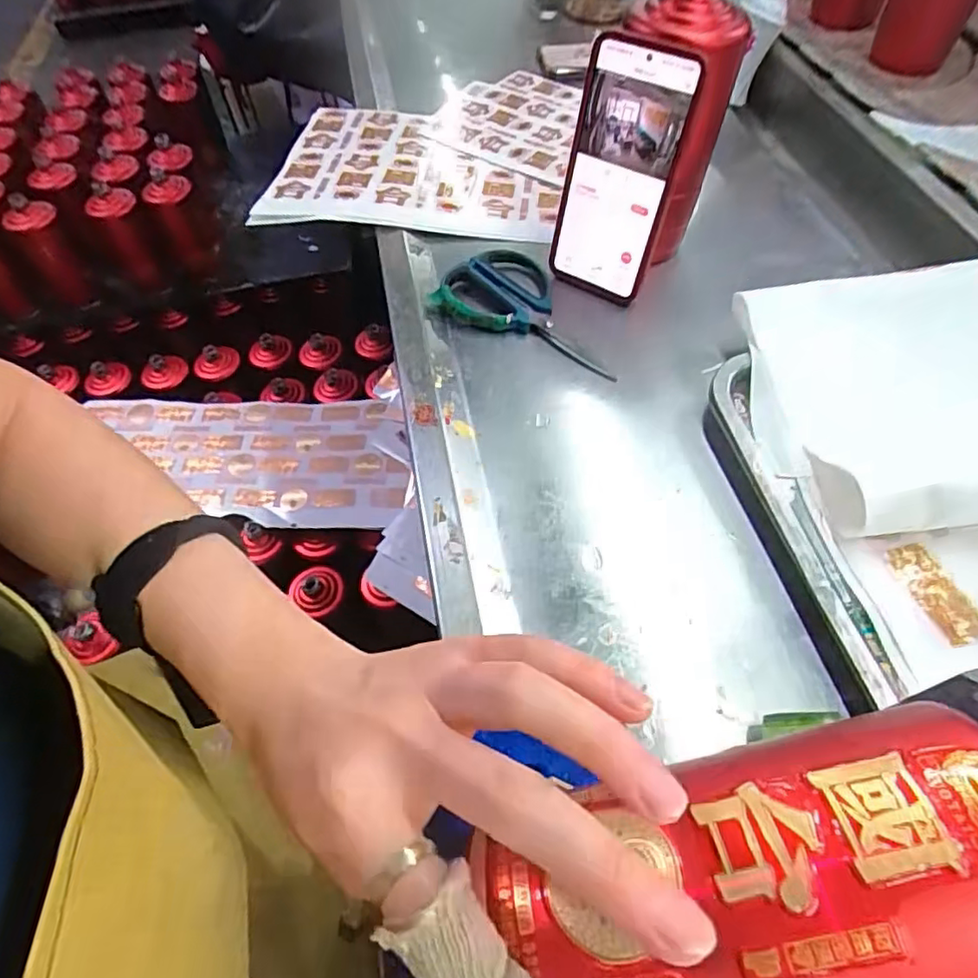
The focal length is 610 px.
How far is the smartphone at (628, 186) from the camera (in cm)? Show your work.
Edges: (654, 41), (581, 289)
Physical span across the line of sight ≈ 19.2 cm
Span in the image = sqrt((654 - 581)^2 + (289 - 41)^2) = 259 px
Distance from the camera = focal length * physical span / span in the image = 610 * 19.2 / 259 = 45.2 cm
